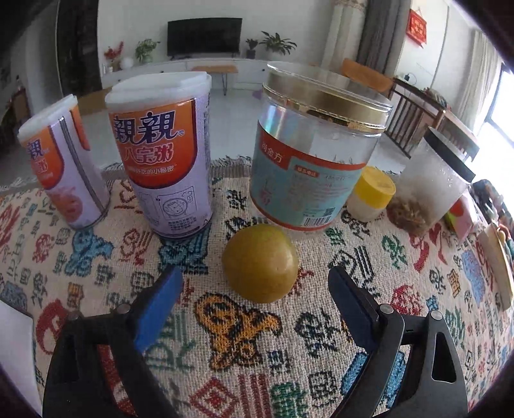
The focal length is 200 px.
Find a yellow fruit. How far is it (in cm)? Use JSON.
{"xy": [259, 258], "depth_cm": 11.2}
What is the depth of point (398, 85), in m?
1.337
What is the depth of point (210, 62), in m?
1.763
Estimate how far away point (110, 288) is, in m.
0.120
